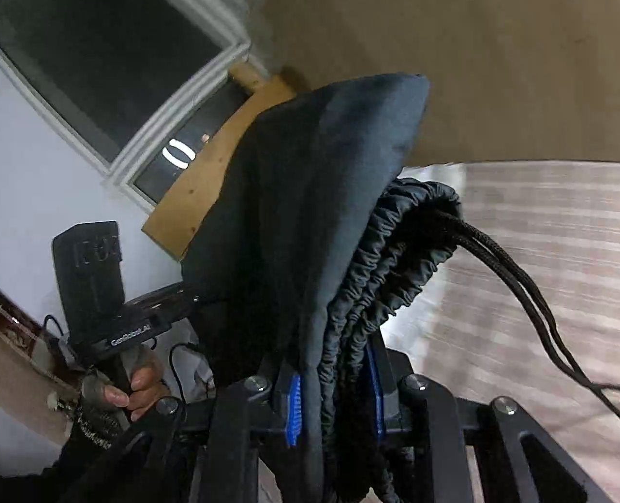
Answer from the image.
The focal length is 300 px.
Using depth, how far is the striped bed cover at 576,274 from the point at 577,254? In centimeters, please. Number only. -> 2.3
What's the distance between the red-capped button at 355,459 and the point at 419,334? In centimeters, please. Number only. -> not visible
